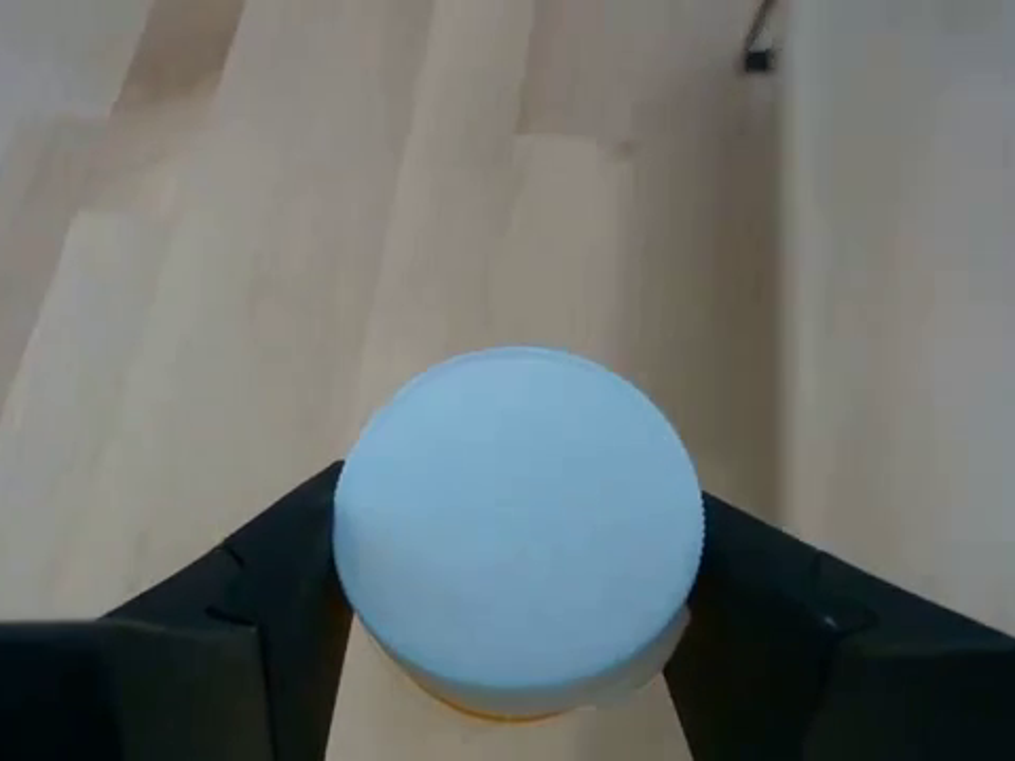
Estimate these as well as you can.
The width of the white cap is 4.4 centimetres.
